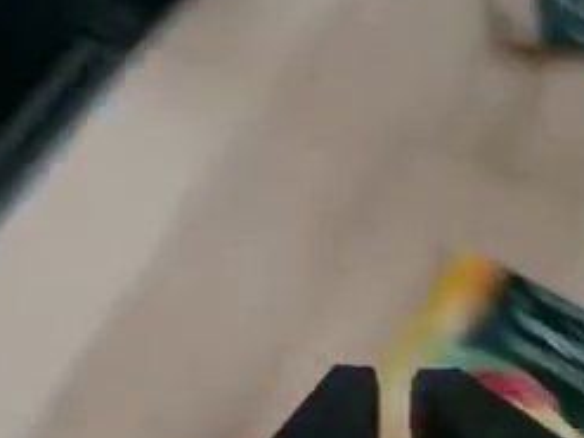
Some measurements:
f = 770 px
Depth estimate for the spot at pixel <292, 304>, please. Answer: 18.7 centimeters
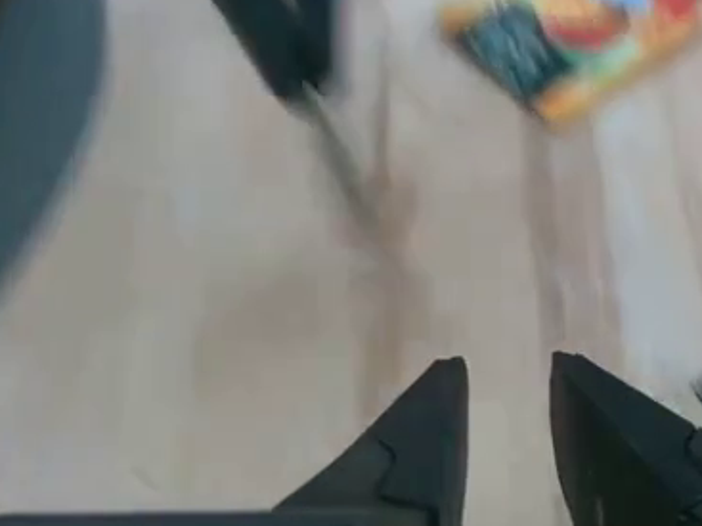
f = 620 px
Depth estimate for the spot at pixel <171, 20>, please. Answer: 24.6 centimeters
